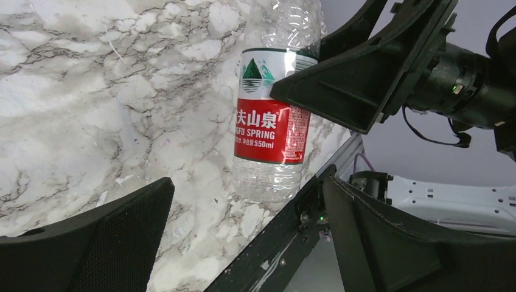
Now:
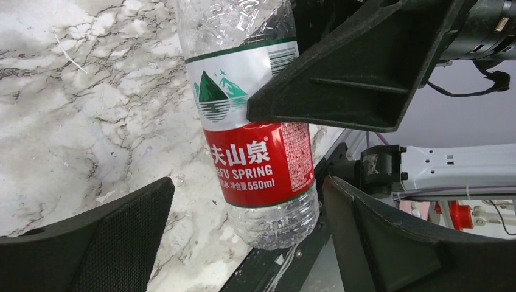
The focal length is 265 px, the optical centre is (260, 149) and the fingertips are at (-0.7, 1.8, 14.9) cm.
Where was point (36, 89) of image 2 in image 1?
[81, 70]
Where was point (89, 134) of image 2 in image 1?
[119, 119]
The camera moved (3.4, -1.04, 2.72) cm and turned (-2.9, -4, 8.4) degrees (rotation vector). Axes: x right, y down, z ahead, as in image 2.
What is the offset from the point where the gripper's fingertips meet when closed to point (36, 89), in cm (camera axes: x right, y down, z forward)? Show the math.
In image 1: (81, 70)
Lens distortion: small
Corrected for the turn = (81, 70) rotated by (2.9, 4, -8.4) degrees = (94, 84)
Shift in x = 94 - 36 = 58 px
Pixels from centre = 94 - 260 = -166 px
Depth = (focal length * move right - pixels from centre * move ahead) / shift = (265 * 3.4 - (-166) * 2.72) / 58 = (901 - (-451.52)) / 58 = 1352.52 / 58 = 23.3 cm
Right of the camera ~ -20.0 cm
Down from the camera ~ -5.4 cm
Offset = (right, down, depth) - fingertips = (-20.0, -5.4, 23.3) - (-0.7, 1.8, 14.9) = (-19.3, -7.2, 8.4) cm
Between the fingers? no
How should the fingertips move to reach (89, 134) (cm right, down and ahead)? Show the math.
In image 1: (119, 119)
Lens distortion: small
Corrected for the turn = (119, 119) rotated by (2.9, 4, -8.4) degrees = (138, 126)
Shift in x = 138 - 89 = 49 px
Pixels from centre = 138 - 260 = -122 px
Depth = (focal length * move right - pixels from centre * move ahead) / shift = (265 * 3.4 - (-122) * 2.72) / 49 = (901 - (-331.84)) / 49 = 1232.84 / 49 = 25.2 cm
Right of the camera ~ -16.5 cm
Down from the camera ~ -1.4 cm
Offset = (right, down, depth) - fingertips = (-16.5, -1.4, 25.2) - (-0.7, 1.8, 14.9) = (-15.8, -3.2, 10.3) cm
Between the fingers? no
